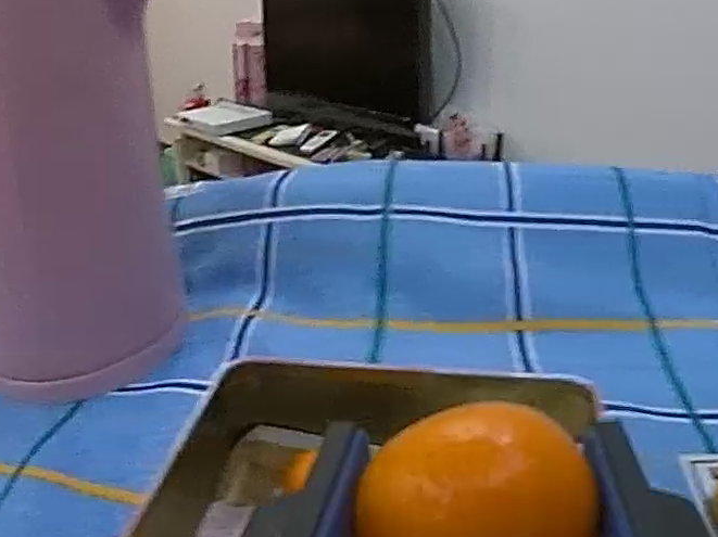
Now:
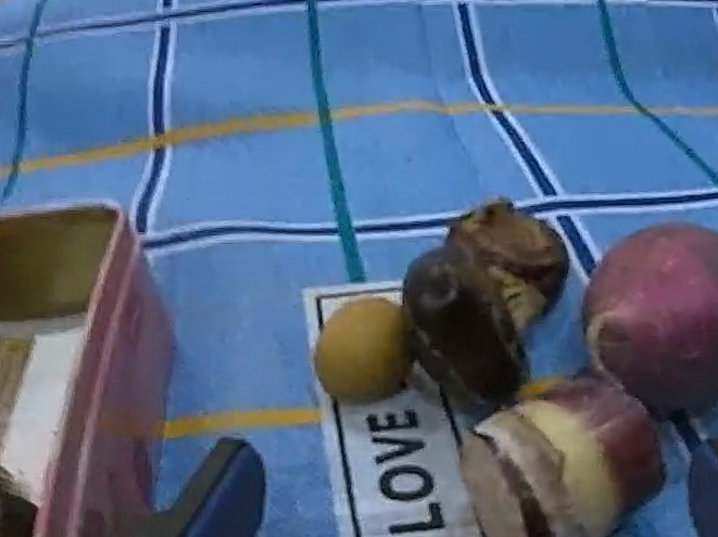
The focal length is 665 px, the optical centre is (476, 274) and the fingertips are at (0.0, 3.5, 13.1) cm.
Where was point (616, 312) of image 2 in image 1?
out of view
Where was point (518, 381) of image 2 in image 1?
out of view
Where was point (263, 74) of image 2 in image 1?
[595, 282]
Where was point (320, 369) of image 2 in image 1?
[713, 509]
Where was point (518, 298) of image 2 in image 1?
out of view
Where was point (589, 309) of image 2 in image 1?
out of view
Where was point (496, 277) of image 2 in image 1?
out of view
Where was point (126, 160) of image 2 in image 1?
[491, 336]
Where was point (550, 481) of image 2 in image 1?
out of view
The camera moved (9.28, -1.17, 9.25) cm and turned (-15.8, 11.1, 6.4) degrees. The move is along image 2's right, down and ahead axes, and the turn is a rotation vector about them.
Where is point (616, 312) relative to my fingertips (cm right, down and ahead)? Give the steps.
In image 1: out of view, so can't triangulate
Depth: about 15.8 cm
Right of the camera = (x - centre x) * depth / focal length = (616 - 476) * 15.8 / 665 = 3.3 cm
Down from the camera = (y - centre y) * depth / focal length = (312 - 274) * 15.8 / 665 = 0.9 cm
From the fingertips = (right, down, depth) - fingertips = (3.3, 0.9, 15.8) - (0.0, 3.5, 13.1) = (3.3, -2.6, 2.7) cm
Between the fingers? no
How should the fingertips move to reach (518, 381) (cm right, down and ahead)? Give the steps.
In image 1: out of view, so can't triangulate
Depth: about 16.7 cm
Right of the camera = (x - centre x) * depth / focal length = (518 - 476) * 16.7 / 665 = 1.1 cm
Down from the camera = (y - centre y) * depth / focal length = (381 - 274) * 16.7 / 665 = 2.7 cm
From the fingertips = (right, down, depth) - fingertips = (1.1, 2.7, 16.7) - (0.0, 3.5, 13.1) = (1.1, -0.8, 3.6) cm
Between the fingers? no
